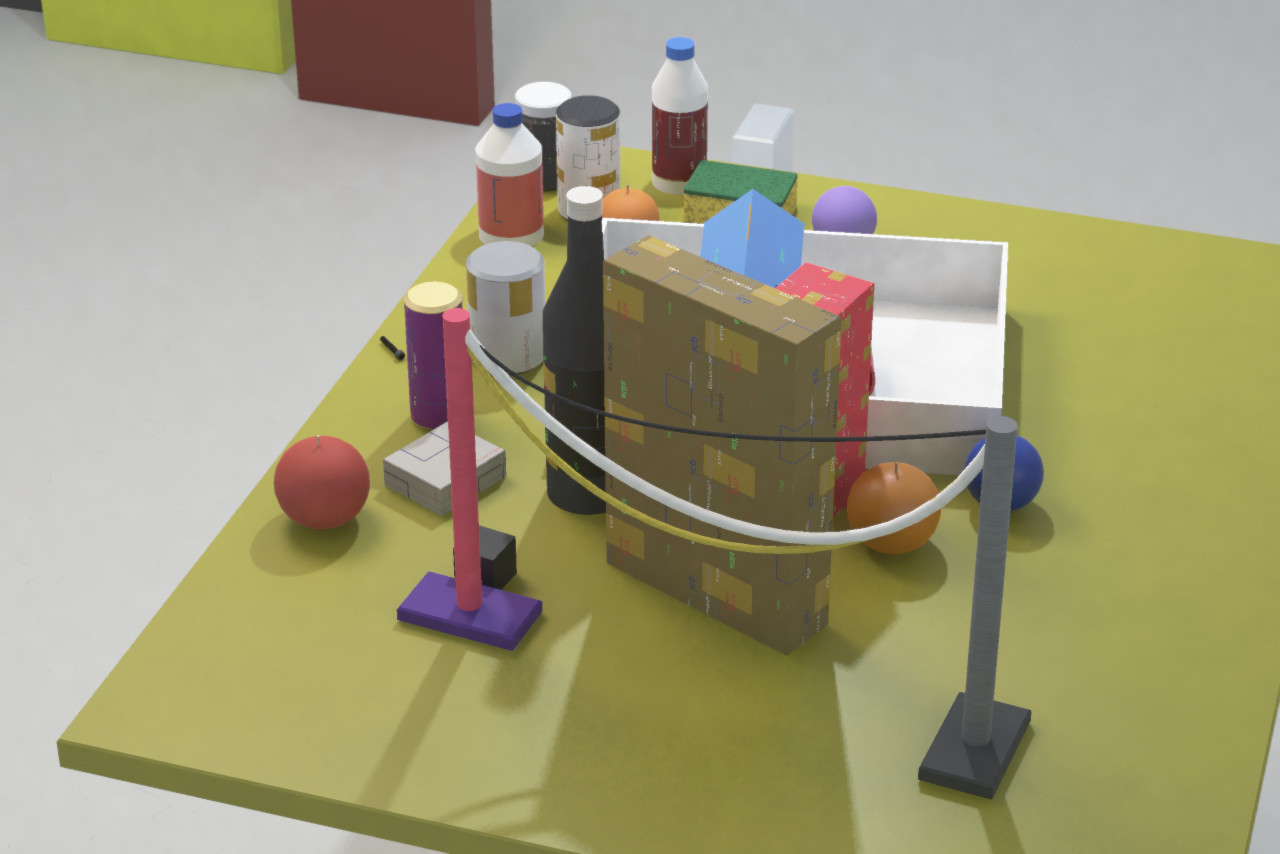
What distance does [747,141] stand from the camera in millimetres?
4181

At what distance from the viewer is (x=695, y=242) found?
8.958ft

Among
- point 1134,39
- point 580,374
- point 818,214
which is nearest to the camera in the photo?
point 580,374

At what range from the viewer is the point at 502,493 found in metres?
2.46

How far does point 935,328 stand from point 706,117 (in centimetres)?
38.0

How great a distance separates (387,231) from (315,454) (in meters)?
2.14

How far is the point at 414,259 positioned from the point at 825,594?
7.336 feet

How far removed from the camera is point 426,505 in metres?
2.44

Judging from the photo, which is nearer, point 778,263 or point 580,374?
point 580,374

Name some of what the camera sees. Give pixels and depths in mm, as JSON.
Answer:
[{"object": "sponge", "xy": [731, 184], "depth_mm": 2865}, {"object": "can", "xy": [428, 350], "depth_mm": 2497}]

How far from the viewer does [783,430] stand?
2152 millimetres

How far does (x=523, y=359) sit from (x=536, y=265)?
0.311ft

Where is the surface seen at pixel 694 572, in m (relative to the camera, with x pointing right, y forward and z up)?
(0.046, 2.300, -0.122)

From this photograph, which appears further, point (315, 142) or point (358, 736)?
point (315, 142)

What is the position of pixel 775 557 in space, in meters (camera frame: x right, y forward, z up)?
(0.110, 2.222, -0.105)

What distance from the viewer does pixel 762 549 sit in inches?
84.35

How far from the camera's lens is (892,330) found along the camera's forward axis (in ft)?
8.83

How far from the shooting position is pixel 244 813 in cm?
330.1
